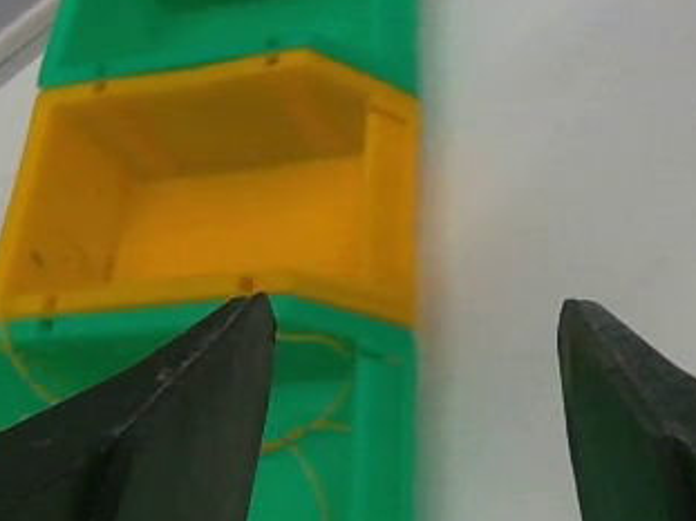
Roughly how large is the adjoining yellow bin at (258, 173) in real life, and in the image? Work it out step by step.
Real span ≈ 18.2 cm
Opposite edges: (15, 183), (416, 187)
Span in the image = √((416 - 15)² + (187 - 183)²) = 401 px
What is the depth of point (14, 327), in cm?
36.1
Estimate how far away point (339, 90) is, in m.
0.409
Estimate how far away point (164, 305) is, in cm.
35.1
